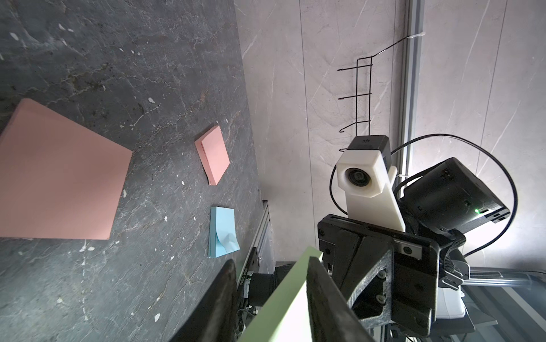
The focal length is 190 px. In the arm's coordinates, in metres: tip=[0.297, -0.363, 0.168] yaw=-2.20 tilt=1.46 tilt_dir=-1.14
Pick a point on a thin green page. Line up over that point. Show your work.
Thin green page: pixel (281, 321)
Where the gripper would land: (46, 278)
Offset right in the picture ≈ -0.013 m (measured parallel to the ground, though from here the point appears right of the landing spot)
Offset up in the picture ≈ -0.017 m
Picture right, in the arm's axes = (cos(yaw), sin(yaw)) = (cos(-2.20), sin(-2.20)) = (-0.589, -0.808)
Picture up, in the arm's axes = (-sin(yaw), cos(yaw)) = (0.808, -0.589)
Move = offset right × picture right + offset up × picture up = -0.013 × (-0.589, -0.808) + (-0.017) × (0.808, -0.589) = (-0.006, 0.021) m
Target = tip + move = (0.297, -0.363) + (-0.006, 0.021) = (0.291, -0.342) m
Length of the move = √((-0.006)² + 0.021²) = 0.022 m
Lined up to begin with (within 0.02 m)? 0.022 ≥ 0.02, so no
